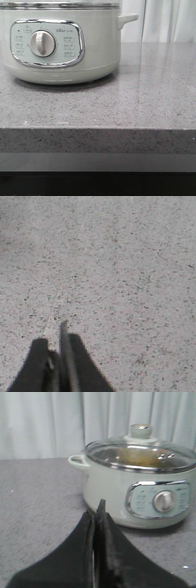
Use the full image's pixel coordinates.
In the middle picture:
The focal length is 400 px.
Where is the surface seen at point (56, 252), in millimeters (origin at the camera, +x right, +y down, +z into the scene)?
(-44, -45, 429)

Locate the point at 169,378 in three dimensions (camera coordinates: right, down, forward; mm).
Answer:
(53, 63, 319)

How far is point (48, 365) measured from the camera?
9.6 cm

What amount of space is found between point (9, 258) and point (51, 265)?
4.7 cm

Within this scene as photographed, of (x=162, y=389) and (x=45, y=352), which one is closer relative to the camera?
(x=45, y=352)

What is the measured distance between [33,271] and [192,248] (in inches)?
6.77

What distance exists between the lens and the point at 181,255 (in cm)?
43.1

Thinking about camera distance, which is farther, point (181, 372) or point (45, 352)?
point (181, 372)

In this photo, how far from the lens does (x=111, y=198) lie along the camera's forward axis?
20.34 inches

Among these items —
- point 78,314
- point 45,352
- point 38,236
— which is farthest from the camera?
point 38,236

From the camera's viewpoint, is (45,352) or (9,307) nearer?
(45,352)

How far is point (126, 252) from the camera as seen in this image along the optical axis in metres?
0.432

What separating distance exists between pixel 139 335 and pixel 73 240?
0.490 ft

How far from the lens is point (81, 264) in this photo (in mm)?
415

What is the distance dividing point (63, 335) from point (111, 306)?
26.4 centimetres

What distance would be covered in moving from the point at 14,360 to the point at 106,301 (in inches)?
4.10

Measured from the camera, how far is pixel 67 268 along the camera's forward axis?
41.0 cm

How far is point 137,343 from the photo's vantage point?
1.120ft

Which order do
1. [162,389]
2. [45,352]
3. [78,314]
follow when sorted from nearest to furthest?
[45,352] → [162,389] → [78,314]

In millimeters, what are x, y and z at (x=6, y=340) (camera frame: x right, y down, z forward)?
(-78, 40, 337)

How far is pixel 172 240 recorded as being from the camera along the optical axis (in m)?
0.450

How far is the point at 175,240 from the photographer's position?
0.450 metres
